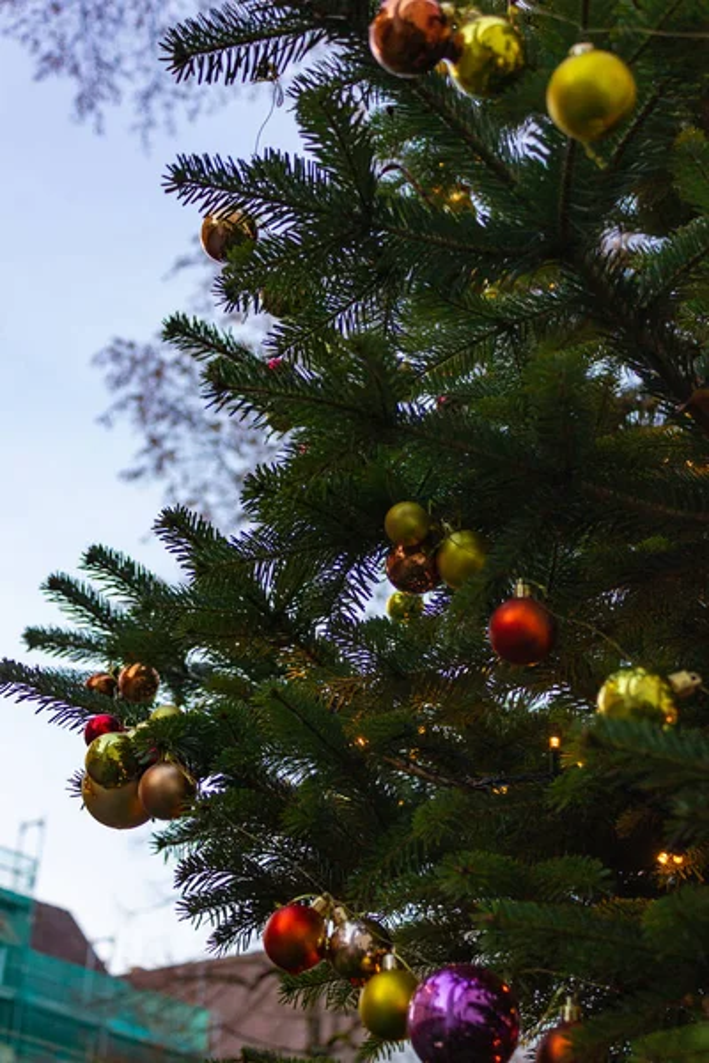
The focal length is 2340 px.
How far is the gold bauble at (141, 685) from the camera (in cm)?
273.7
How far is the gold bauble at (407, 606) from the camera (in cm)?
289.5
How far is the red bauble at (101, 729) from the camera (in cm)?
268.3
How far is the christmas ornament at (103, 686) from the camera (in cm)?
287.7
